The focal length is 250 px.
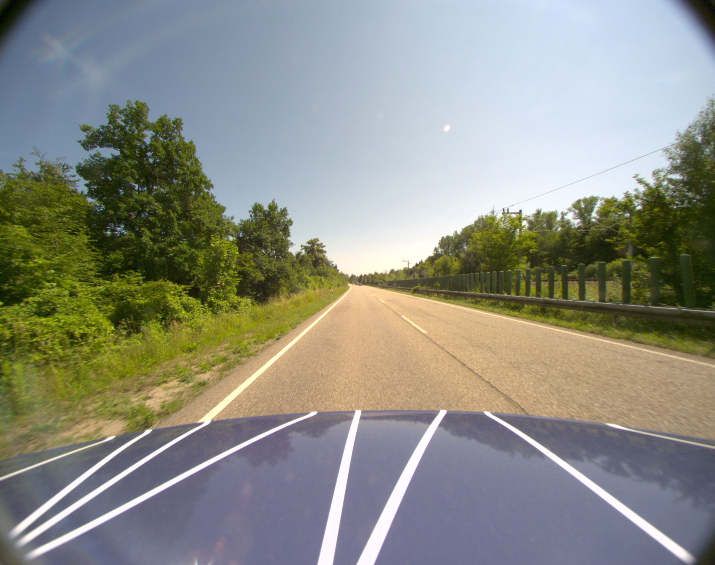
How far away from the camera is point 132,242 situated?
1852 cm

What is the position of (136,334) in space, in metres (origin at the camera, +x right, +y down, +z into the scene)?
(-5.91, 1.30, 6.68)

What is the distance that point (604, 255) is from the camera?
136ft

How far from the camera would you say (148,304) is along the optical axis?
24.0 feet

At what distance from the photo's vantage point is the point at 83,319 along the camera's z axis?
5.51m

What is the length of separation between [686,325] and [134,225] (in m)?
27.1

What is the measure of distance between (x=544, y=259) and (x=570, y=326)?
67.5m

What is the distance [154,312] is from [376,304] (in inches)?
525

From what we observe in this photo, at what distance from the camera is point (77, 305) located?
5591 mm

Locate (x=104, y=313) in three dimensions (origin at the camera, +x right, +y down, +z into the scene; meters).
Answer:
(-7.04, 0.77, 6.95)

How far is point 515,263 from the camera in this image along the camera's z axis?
1869cm

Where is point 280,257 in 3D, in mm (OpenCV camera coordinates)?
(-12314, -4338, 39639)

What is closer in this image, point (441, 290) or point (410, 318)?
point (410, 318)

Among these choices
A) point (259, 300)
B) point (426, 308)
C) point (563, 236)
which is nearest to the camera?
point (426, 308)

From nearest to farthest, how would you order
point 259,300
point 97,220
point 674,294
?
point 674,294, point 97,220, point 259,300

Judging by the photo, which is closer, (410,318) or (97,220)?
(410,318)

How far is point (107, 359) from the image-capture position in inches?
201

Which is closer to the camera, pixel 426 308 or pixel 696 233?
pixel 696 233

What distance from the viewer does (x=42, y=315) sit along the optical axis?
4.92 m

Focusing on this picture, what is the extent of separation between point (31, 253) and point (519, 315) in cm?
1396

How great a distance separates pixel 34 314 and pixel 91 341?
1099mm

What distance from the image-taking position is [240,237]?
36.1 metres

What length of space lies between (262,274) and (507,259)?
32602mm
